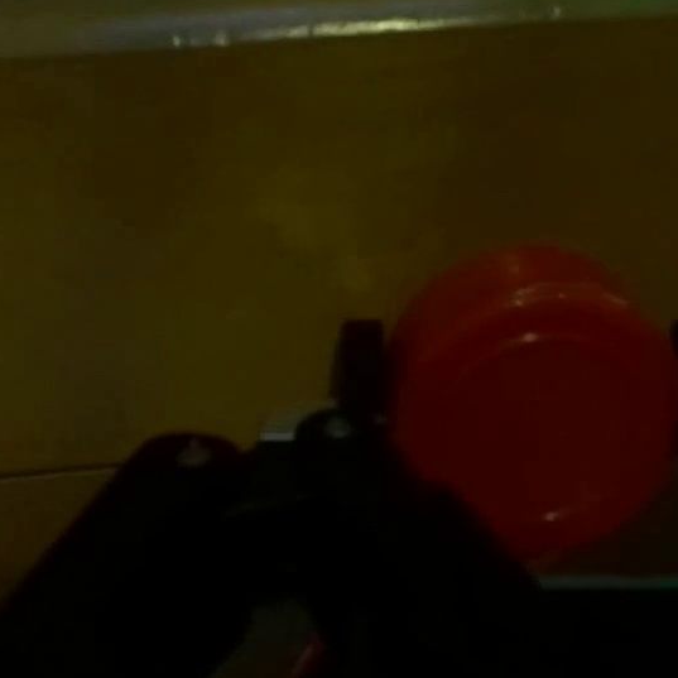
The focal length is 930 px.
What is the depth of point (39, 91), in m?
0.145
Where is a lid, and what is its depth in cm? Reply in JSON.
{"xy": [541, 426], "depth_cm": 15.4}
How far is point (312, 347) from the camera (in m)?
0.171
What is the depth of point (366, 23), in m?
0.147
